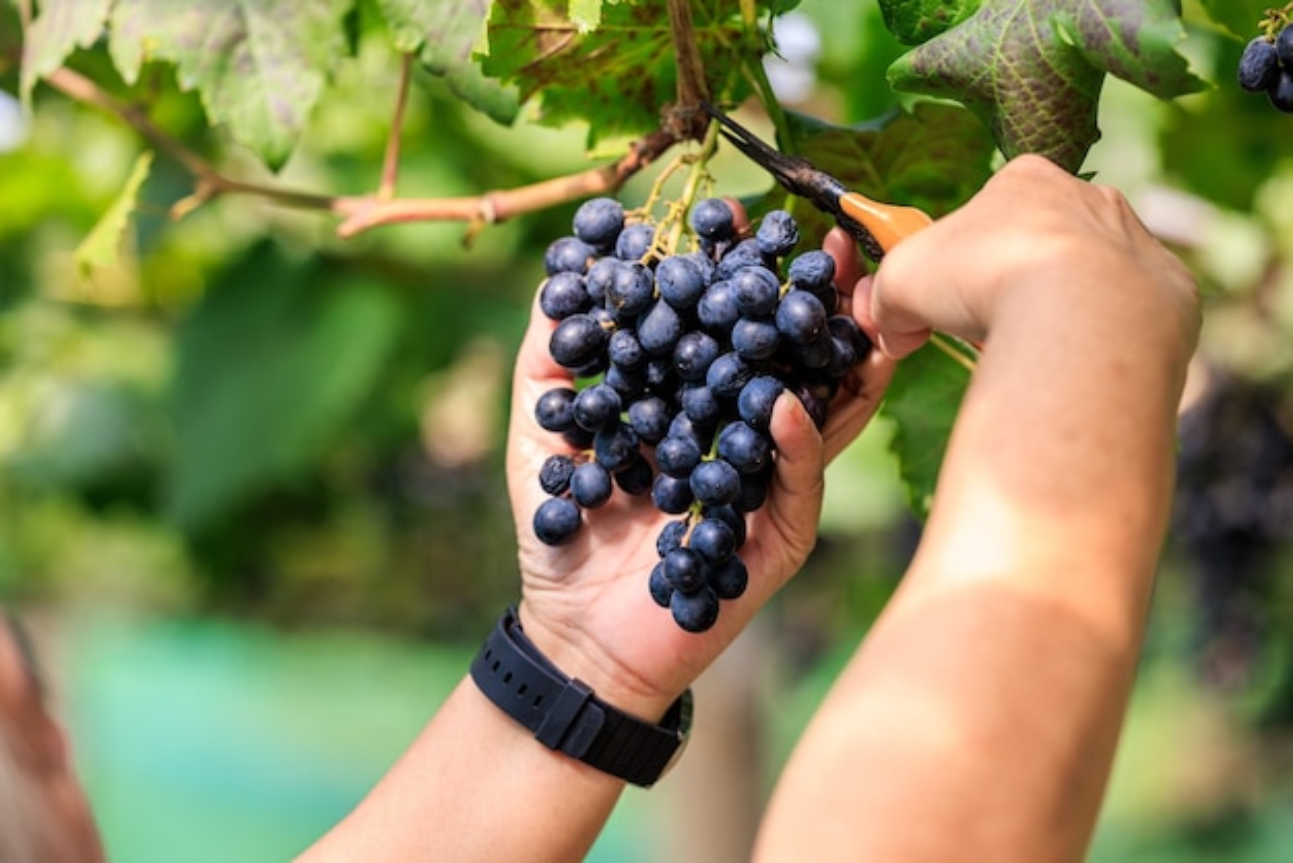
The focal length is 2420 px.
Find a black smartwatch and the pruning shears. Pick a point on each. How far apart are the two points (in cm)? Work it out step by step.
Black smartwatch: at (575, 711), depth ≈ 78.9 cm
Pruning shears: at (827, 193), depth ≈ 69.4 cm
Offset in the image plane ≈ 17.6 cm
Depth offset = 78.9 - 69.4 = 9.5 cm
Distance = sqrt(offset in the image plane^2 + depth offset^2) = sqrt(17.6^2 + 9.5^2) = 20.0 cm
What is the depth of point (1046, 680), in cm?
56.5
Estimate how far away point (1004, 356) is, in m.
0.593
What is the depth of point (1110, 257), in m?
0.601
